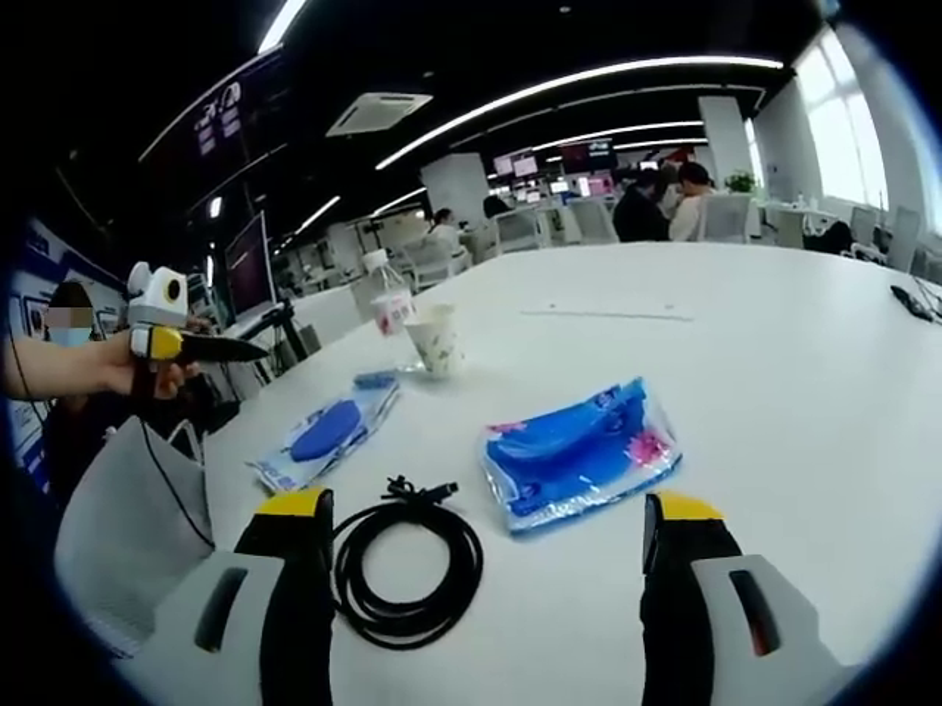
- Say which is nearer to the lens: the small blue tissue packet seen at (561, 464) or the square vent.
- The small blue tissue packet.
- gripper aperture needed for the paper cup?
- 5.0 cm.
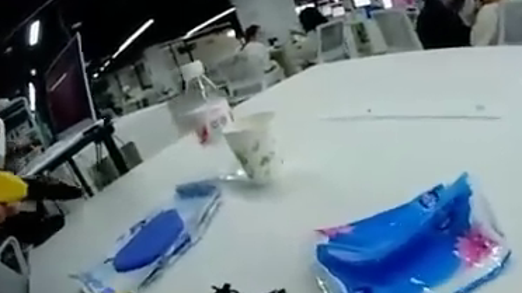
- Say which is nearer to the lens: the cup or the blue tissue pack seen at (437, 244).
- The blue tissue pack.
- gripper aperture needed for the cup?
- 5.1 cm.
